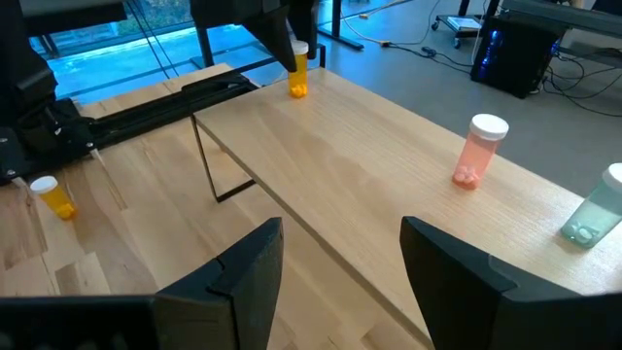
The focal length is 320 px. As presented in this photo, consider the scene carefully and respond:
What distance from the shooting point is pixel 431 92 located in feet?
7.811

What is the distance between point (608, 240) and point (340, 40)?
3.189 m

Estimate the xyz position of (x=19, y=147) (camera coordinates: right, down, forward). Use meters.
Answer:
(-0.476, -0.044, 0.498)

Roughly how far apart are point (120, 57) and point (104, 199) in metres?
3.055

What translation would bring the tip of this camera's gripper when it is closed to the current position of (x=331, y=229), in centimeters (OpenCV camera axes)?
(0.1, 2.4, 13.1)

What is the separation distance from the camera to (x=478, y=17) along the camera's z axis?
320.2cm

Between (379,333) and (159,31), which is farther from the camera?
(159,31)

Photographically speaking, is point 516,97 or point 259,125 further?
point 516,97

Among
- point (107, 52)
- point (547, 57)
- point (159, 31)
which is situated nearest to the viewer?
point (547, 57)

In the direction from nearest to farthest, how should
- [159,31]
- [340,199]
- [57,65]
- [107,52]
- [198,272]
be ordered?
1. [198,272]
2. [340,199]
3. [57,65]
4. [107,52]
5. [159,31]

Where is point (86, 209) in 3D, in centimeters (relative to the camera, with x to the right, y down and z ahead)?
(-32.9, 4.9, 44.4)

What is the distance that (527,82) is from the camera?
7.440 feet

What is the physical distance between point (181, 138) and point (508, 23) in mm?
2479

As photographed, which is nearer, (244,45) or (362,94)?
(362,94)

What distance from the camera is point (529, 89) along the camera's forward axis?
2.293 m

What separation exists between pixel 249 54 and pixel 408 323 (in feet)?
9.907

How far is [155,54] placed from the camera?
107.74 inches

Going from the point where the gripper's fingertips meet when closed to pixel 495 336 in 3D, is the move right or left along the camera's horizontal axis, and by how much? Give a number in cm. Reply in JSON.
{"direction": "right", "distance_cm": 2.3}

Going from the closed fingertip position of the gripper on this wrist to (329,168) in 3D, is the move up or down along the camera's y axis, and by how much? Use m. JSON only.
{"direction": "up", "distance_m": 0.024}

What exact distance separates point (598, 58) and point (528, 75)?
0.518 metres

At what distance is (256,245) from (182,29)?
393.0 cm

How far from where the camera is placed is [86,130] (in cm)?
53.2

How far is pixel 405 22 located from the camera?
349.9 cm

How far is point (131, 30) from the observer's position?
123.04 inches

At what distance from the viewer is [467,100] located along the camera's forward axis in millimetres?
2297

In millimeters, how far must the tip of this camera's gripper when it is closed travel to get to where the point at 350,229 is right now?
135

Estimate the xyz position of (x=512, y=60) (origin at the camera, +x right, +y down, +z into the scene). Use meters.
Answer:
(1.428, -0.834, 2.280)
